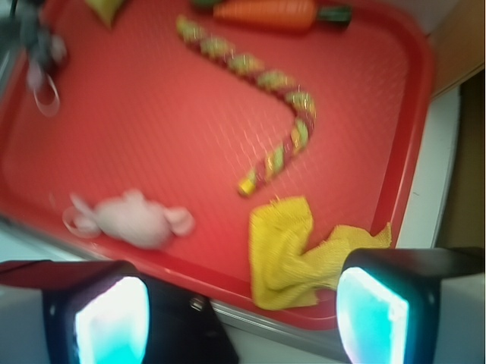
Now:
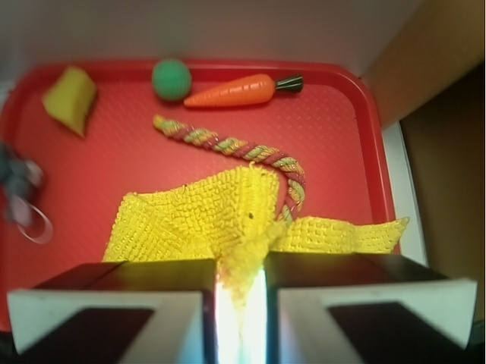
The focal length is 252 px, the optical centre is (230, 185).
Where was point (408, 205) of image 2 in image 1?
[432, 197]
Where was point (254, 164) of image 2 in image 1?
[265, 93]
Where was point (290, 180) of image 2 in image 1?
[297, 119]
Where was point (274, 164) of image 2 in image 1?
[287, 98]
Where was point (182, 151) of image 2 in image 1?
[196, 62]
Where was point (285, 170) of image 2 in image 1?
[296, 108]
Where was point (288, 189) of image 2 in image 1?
[292, 127]
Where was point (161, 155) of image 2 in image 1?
[175, 61]
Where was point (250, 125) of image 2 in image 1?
[277, 52]
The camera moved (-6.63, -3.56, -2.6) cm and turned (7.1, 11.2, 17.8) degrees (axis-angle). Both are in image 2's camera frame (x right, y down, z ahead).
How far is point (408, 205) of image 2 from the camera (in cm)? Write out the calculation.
In image 1: (432, 197)
Lens distortion: too large to triangulate
Depth: about 28.8 cm
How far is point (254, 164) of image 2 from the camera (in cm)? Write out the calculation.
In image 1: (265, 93)
Lens distortion: small
With the camera's turn undone = (265, 93) rotated by (-7.1, -11.2, -17.8) degrees = (192, 128)
Shift in x = 192 - 254 = -62 px
Pixels from centre = 192 - 230 = -38 px
Depth = (focal length * move right - pixels from centre * move ahead) / shift = (252 * (-6.63) - (-38) * (-2.6)) / (-62) = (-1670.76 - 98.8) / (-62) = -1769.56 / (-62) = 28.5 cm
